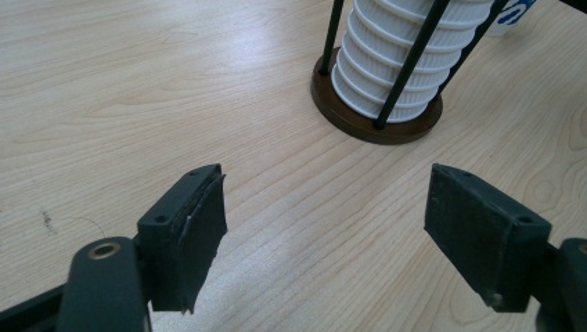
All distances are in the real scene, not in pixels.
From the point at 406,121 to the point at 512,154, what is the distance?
0.095 m

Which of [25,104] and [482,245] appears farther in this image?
[25,104]

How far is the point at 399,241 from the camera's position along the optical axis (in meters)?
0.180

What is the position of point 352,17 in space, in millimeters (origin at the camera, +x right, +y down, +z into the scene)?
(38, -96, 192)

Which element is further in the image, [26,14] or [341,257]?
[26,14]

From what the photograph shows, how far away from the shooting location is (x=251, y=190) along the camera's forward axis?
185 mm

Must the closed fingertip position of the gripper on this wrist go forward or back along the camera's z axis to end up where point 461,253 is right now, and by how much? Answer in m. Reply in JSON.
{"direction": "back", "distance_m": 0.031}

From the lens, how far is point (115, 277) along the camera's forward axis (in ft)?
0.179

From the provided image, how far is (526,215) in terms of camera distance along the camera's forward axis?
6.8 cm

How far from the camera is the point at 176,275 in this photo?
6.5 cm

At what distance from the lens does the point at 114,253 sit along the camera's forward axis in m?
0.061

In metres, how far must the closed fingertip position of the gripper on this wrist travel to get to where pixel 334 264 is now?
0.072

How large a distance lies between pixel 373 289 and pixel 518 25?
39.4cm

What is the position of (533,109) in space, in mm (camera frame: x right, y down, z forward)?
(220, -52, 274)

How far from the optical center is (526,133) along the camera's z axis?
0.253 m

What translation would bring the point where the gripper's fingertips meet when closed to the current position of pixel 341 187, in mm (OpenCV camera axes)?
(21, 6, 82)

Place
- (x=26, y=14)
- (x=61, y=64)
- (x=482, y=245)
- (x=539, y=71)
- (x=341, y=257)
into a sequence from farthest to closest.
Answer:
(x=539, y=71) → (x=26, y=14) → (x=61, y=64) → (x=341, y=257) → (x=482, y=245)

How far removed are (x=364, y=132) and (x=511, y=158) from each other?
0.123 metres

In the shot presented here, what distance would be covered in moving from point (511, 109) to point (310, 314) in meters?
0.255

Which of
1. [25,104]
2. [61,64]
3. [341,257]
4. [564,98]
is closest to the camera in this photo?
[341,257]

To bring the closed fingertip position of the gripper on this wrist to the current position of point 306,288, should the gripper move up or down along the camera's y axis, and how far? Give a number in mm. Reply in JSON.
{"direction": "down", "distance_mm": 57}

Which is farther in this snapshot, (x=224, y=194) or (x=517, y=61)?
(x=517, y=61)

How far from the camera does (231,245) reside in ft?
0.538

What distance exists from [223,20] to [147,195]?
0.626 feet

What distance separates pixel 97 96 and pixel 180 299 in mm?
198

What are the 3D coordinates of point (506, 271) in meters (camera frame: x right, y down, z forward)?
(0.049, 0.024, 0.068)

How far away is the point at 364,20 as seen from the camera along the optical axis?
0.177 m
